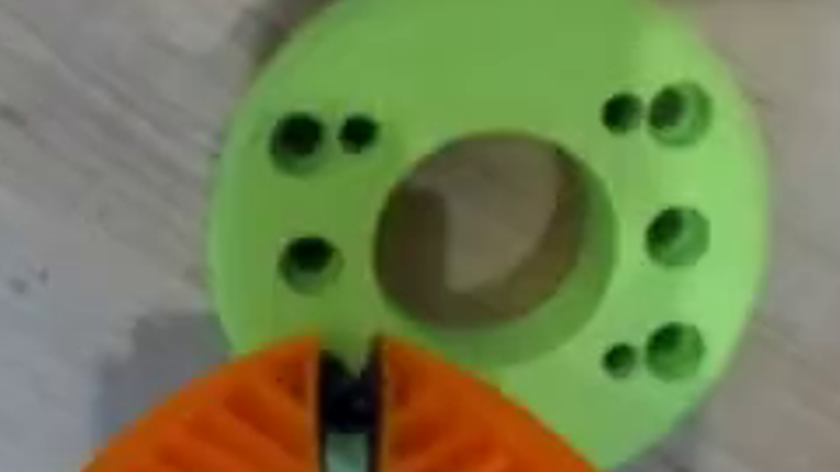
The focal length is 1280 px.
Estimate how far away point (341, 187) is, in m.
0.201
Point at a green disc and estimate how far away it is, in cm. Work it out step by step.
Position in the image: (481, 43)
Opposite edges: (242, 104), (762, 272)
Size in the image = √((762 - 242)² + (272 - 104)²) = 546 px
Actual size ≈ 9.0 cm
Depth = focal length × actual size / size in the image = 1280 × 9.0 / 546 = 21.1 cm
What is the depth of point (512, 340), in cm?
21.4
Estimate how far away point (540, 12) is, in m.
0.194
